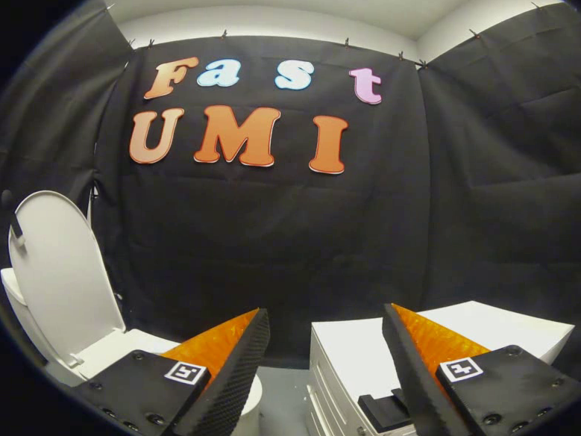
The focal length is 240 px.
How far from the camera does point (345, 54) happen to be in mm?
1055

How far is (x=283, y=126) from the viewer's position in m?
1.09

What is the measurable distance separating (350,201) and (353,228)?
148 millimetres

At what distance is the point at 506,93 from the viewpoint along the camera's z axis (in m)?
0.53

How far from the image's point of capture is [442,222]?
3.330ft

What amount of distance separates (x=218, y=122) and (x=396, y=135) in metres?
0.93

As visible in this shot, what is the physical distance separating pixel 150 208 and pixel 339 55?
1453 millimetres

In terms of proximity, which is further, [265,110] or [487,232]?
[265,110]

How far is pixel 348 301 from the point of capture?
1141 mm

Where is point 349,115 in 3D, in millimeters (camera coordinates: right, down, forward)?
(282, -594, 1083)

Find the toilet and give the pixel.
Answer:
(101, 354)

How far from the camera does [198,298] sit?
3.864 ft

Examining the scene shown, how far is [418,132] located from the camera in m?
1.08

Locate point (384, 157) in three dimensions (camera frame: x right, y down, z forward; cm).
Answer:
(46.0, -34.3, 109.4)

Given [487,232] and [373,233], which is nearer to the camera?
[487,232]

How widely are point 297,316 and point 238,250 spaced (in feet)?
1.60

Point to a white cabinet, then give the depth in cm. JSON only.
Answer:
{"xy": [357, 361], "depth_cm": 39.1}

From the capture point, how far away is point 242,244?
114.0 centimetres
